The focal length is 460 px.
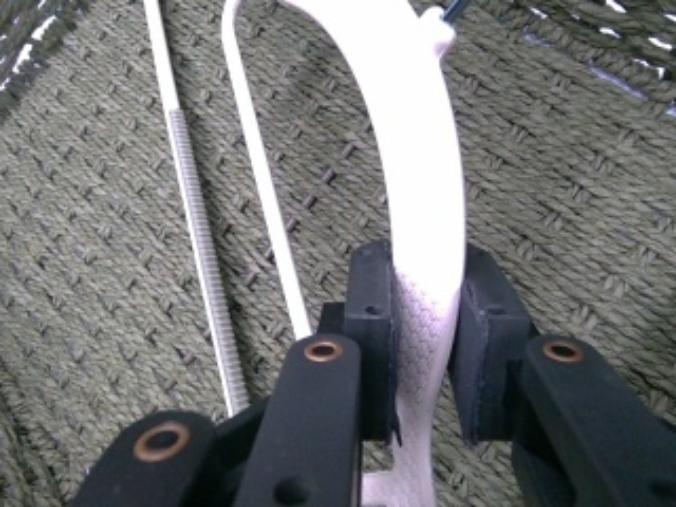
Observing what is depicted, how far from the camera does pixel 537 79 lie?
0.157 meters

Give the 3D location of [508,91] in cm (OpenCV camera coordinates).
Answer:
(6.1, -5.8, 16.0)

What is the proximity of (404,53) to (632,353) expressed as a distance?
0.375ft

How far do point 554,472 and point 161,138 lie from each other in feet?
0.670

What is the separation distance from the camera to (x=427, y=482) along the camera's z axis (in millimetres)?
93

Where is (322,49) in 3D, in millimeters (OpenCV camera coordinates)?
(-6, -84, 190)

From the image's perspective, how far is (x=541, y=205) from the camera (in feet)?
0.490

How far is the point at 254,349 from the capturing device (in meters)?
0.177

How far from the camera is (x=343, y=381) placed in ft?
0.212

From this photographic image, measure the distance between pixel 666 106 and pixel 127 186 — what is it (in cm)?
21.4

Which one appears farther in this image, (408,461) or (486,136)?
(486,136)

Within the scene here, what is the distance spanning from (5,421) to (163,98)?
0.155 meters

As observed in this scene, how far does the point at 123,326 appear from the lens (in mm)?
200

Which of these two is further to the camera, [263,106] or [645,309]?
[263,106]

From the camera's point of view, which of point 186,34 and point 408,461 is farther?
point 186,34

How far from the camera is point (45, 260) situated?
8.92 inches

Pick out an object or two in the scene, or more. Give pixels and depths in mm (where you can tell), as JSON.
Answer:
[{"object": "thin ridged bar", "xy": [199, 222], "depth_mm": 192}, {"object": "cream plastic hanger", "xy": [415, 159]}]

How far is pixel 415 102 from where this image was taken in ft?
0.264
